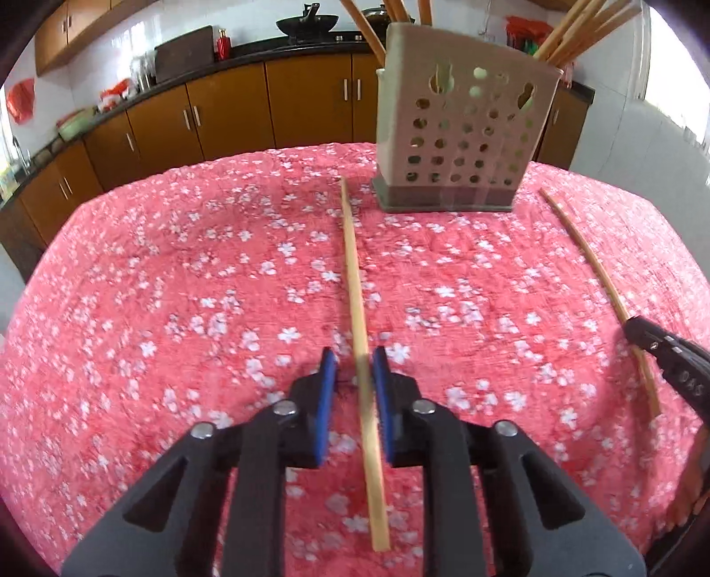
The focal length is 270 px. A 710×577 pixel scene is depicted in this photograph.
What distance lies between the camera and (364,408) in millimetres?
108

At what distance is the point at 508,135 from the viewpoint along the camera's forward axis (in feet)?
0.49

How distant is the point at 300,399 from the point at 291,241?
4.79 inches

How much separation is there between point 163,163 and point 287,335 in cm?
144.7

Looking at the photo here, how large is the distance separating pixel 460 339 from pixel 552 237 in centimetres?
15.1

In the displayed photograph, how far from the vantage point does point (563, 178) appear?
280 mm

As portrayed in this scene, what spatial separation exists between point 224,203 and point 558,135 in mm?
1861

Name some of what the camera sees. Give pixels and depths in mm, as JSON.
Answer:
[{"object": "floral tablecloth", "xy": [178, 275], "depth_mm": 160}]

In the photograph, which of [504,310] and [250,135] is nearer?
[504,310]

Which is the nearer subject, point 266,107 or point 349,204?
point 349,204

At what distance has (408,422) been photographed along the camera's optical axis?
7.3 cm

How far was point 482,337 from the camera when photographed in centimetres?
13.2

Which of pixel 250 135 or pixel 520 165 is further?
pixel 250 135

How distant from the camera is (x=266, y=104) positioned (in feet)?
3.10

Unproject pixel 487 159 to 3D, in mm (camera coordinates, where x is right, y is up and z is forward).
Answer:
(99, 96, 168)

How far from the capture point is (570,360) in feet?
0.39

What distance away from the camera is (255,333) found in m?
0.14

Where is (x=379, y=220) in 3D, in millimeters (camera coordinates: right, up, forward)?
(18, 50, 194)
